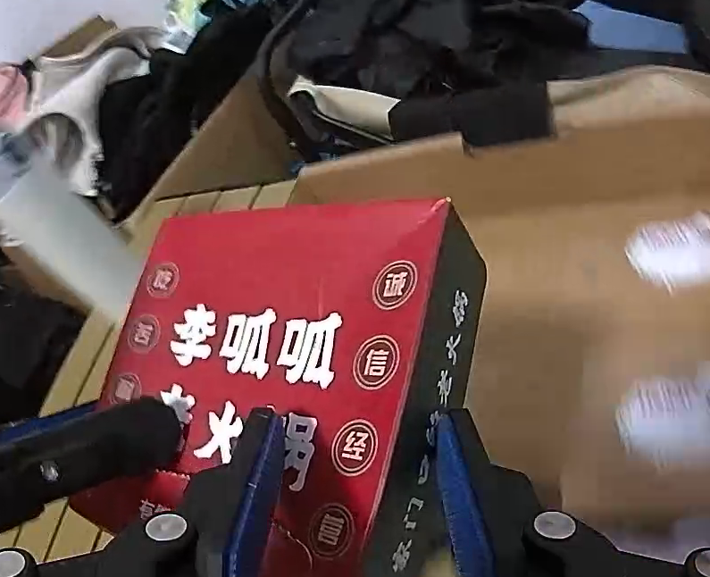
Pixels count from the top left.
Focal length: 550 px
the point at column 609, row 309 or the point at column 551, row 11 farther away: the point at column 551, row 11
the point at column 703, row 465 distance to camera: 21.1 cm
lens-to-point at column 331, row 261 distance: 13.9 cm
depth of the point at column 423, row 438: 12.3 cm
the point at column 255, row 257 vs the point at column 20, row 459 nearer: the point at column 20, row 459
